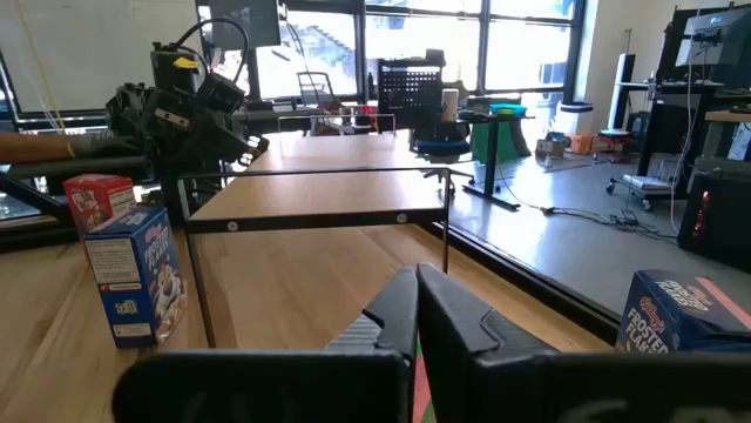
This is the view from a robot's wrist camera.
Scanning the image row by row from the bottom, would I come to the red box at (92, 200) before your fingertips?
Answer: No.
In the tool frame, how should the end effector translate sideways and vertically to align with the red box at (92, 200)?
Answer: Move 32.8 cm left and 7.6 cm down.
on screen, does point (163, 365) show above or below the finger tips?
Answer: In the picture, point (163, 365) is below the finger tips.
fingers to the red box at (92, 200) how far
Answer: Estimated at 44.7 cm.
